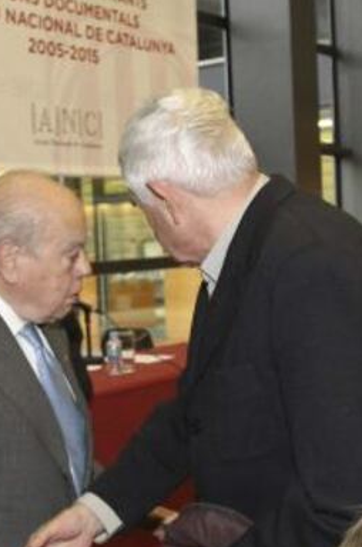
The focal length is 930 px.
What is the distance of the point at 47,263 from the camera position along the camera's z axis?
1.86 metres

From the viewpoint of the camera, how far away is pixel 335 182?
370 inches

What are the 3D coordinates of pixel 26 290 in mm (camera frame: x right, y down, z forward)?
(-313, 35, 1862)

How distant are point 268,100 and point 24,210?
20.6 ft

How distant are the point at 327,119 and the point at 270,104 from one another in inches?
65.2

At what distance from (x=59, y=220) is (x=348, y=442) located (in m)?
0.82

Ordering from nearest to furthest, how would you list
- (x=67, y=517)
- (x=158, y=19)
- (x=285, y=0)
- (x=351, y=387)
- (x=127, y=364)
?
(x=351, y=387) → (x=67, y=517) → (x=127, y=364) → (x=158, y=19) → (x=285, y=0)

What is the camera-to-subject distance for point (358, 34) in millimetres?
9300

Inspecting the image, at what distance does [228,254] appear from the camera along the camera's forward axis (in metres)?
1.51

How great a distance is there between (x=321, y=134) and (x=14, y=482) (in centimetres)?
785

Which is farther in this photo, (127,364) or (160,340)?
(160,340)

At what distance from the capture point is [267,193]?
1.53 m

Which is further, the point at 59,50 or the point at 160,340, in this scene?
the point at 160,340

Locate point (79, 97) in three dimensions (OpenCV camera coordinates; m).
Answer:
(-0.53, -0.91, 4.79)

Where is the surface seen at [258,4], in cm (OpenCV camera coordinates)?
(66, -227, 790)

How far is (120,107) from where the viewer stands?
16.6 feet

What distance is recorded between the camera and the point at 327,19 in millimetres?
9382

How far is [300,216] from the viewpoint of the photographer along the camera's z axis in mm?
1473

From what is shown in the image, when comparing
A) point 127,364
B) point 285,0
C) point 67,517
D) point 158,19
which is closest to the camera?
point 67,517

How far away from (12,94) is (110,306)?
118 inches

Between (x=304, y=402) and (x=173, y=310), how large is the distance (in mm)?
6536

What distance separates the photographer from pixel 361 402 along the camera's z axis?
133 centimetres

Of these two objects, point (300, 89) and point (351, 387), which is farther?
point (300, 89)
